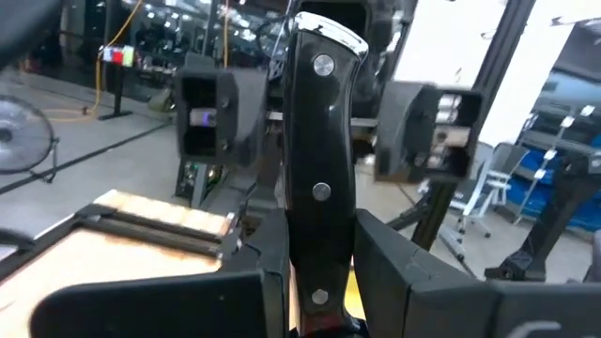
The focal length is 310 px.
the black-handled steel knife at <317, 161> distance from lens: 10 centimeters.
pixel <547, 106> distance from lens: 411 centimeters.
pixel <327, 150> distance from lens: 10 centimeters.
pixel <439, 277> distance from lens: 6 centimeters.
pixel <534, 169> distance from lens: 399 centimeters.
